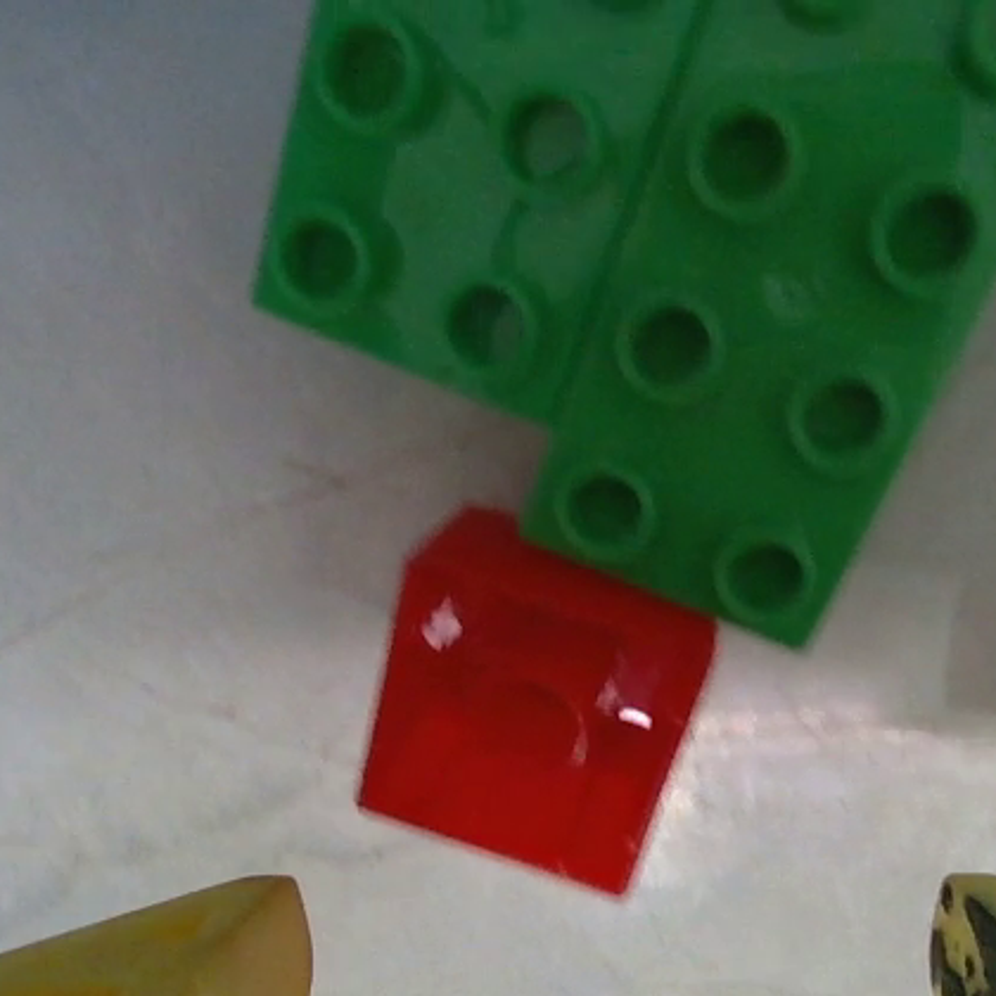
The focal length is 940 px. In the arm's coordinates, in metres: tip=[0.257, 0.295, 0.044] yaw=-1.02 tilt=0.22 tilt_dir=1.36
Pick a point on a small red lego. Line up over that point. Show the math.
Small red lego: pixel (541, 698)
Where the gripper would land: (628, 878)
Offset right in the picture: about -0.009 m
Offset up in the picture: about 0.020 m
Picture right, in the arm's axes = (cos(yaw), sin(yaw)) = (cos(-1.02), sin(-1.02)) = (0.523, -0.852)
Picture up, in the arm's axes = (-sin(yaw), cos(yaw)) = (0.852, 0.523)
Move = offset right * picture right + offset up * picture up = -0.009 * (0.523, -0.852) + 0.020 * (0.852, 0.523) = (0.012, 0.018) m
Target = tip + move = (0.257, 0.295) + (0.012, 0.018) = (0.269, 0.313) m
Distance to move = sqrt(0.012^2 + 0.018^2) = 0.022 m
Lined up before moving (within 0.02 m)? 0.022 >= 0.02, so no
